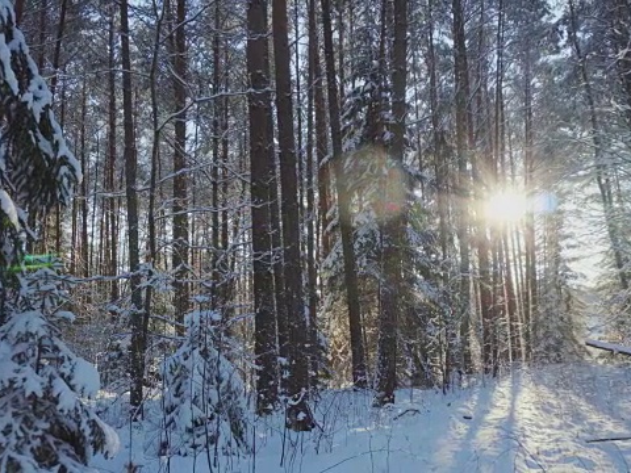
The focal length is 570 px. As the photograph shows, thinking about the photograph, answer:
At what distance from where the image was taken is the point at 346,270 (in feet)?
34.3

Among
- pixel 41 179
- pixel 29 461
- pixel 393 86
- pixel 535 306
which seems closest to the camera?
pixel 29 461

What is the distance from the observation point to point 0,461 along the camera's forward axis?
298 centimetres

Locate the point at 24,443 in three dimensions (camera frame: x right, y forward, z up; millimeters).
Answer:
(-1641, 3085, -1168)

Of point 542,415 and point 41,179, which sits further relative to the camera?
point 542,415

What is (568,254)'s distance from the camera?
91.5ft

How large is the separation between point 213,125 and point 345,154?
10.6ft

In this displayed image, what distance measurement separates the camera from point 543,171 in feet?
30.1

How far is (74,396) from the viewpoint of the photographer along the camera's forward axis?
3.21 meters

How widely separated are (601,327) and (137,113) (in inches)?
474

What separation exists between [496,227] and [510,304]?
2.68 metres

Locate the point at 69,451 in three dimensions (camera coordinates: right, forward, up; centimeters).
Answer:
(-148, 330, -129)

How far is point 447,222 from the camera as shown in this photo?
17869 mm

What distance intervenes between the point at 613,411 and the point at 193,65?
487 inches

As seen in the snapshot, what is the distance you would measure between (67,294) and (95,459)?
1632 mm

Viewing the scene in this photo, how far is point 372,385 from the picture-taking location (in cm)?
1043

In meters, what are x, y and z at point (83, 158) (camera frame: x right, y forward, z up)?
(-8.68, 20.64, 2.93)

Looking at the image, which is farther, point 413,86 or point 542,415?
point 413,86

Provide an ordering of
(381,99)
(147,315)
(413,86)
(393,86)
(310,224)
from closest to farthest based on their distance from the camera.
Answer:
(147,315) < (393,86) < (381,99) < (310,224) < (413,86)

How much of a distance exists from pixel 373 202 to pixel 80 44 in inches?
318

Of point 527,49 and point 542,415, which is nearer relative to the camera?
point 542,415

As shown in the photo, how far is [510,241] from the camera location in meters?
26.2

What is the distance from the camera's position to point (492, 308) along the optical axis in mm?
15800
